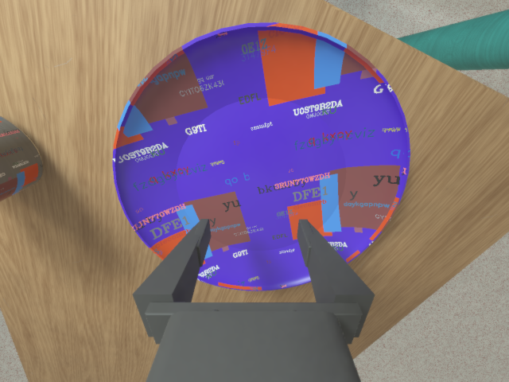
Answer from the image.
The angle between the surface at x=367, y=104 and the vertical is 62°.
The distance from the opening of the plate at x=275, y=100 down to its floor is 2 cm.
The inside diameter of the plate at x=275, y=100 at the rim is 26 cm.
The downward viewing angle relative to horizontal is 61°.
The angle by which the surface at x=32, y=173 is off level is 89°.
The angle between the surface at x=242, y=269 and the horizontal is 24°.
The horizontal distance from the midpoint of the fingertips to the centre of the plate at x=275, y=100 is 1 cm.
